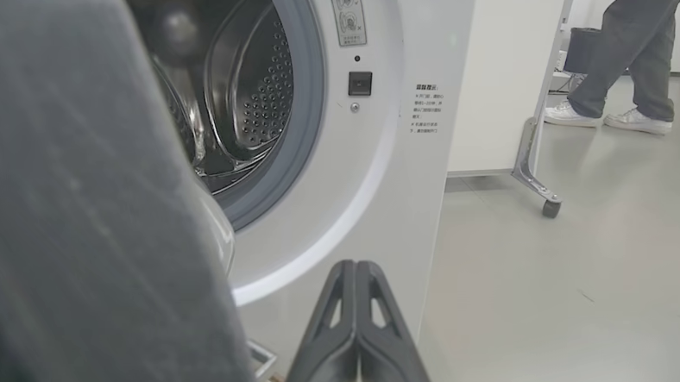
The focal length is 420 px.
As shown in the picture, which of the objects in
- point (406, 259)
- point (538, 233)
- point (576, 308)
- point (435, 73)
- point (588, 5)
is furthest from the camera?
point (588, 5)

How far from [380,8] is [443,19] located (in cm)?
5.6

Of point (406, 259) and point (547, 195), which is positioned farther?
point (547, 195)

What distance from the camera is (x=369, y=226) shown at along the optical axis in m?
0.47

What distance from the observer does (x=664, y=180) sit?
1464mm

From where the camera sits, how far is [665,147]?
1.79 m

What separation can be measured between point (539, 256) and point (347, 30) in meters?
0.84

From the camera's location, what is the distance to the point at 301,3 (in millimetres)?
369

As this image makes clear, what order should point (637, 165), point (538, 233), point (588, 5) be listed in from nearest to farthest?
point (538, 233) → point (637, 165) → point (588, 5)

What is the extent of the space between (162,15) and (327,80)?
359mm

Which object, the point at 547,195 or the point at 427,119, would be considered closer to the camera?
the point at 427,119

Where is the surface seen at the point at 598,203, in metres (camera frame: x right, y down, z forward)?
(0.793, 0.037, 1.285)

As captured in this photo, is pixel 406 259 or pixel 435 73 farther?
pixel 406 259

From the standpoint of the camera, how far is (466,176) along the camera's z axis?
1.30m

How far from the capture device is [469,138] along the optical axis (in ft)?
4.01

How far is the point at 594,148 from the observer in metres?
1.72

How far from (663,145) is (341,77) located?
197.6cm

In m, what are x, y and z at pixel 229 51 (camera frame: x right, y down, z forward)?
(-0.169, -0.215, 0.675)

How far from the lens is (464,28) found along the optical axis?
1.282ft

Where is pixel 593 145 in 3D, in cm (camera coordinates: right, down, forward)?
(105.7, -19.1, 176.3)

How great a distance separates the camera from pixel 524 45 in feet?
3.69

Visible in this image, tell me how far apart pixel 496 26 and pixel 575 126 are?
1.17 m

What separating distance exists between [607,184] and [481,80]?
644 millimetres
